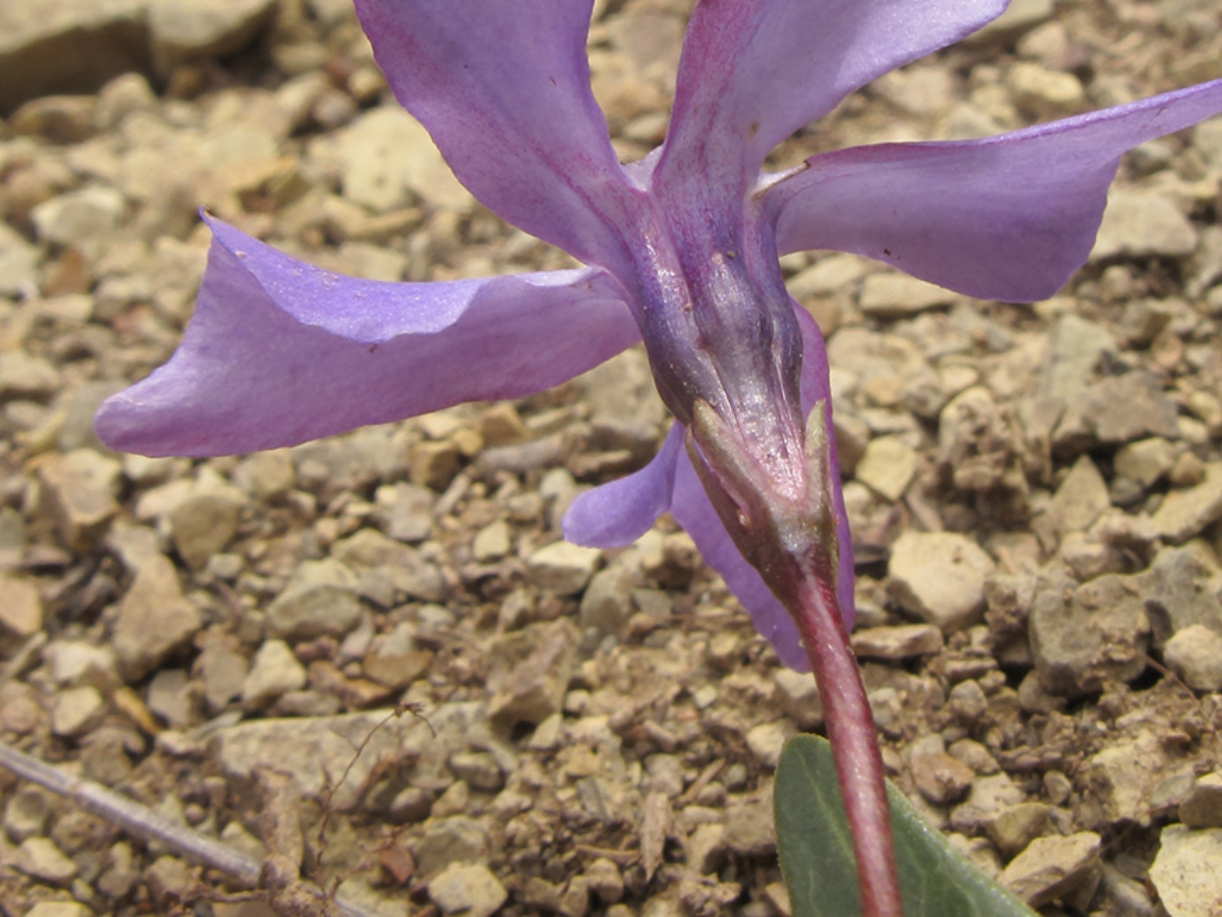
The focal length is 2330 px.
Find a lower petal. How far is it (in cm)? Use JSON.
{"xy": [354, 350], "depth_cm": 8.2}
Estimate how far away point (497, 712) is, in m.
0.100
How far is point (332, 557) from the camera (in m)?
0.111
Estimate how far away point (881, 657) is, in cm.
9.9
